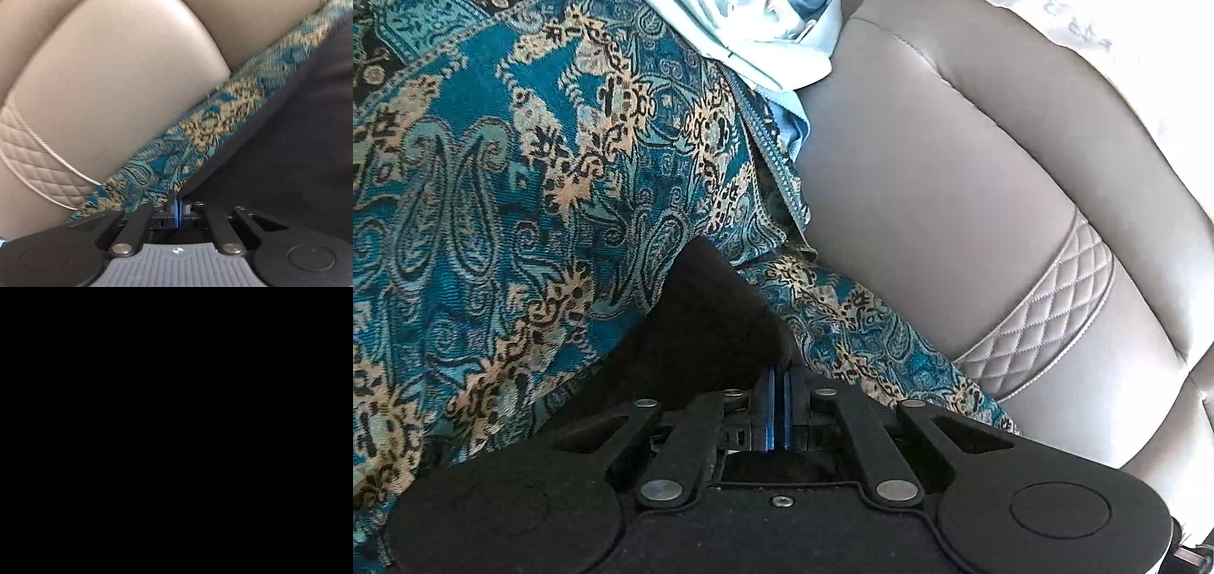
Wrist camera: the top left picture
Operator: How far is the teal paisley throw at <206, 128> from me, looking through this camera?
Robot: approximately 23.5 centimeters
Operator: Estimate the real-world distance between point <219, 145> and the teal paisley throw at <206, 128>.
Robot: approximately 3.7 centimeters
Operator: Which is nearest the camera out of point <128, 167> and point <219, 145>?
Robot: point <219, 145>
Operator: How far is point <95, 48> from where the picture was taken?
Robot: approximately 22.5 centimeters
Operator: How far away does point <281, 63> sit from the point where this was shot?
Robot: approximately 21.6 centimeters
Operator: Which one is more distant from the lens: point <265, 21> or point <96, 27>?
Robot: point <265, 21>
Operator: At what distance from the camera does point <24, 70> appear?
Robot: approximately 21.9 centimeters
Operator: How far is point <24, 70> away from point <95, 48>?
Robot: approximately 13.5 centimeters
